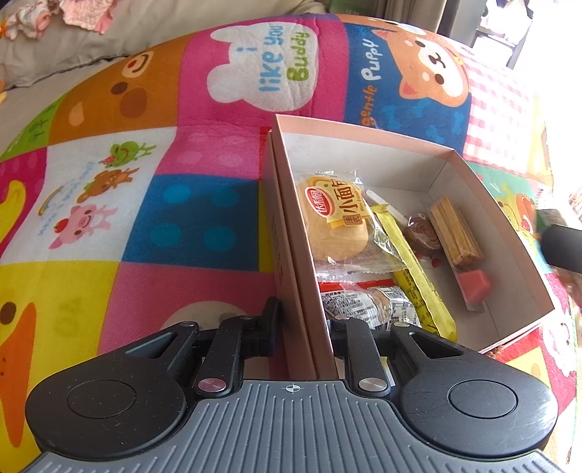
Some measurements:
1. how about the yellow stick pack at <418, 277>, is it farther than 10 centimetres from the camera
Yes
2. Give the 3D distance separating the brown swirl sweet at <422, 232> and the red-white packet at <367, 301>. Tell me briefly.
Somewhere around 10.8 centimetres.
3. How much farther off is the pink cube at <474, 286> than the pink cardboard box at <298, 226>? Tell me briefly.
About 6.7 centimetres further away.
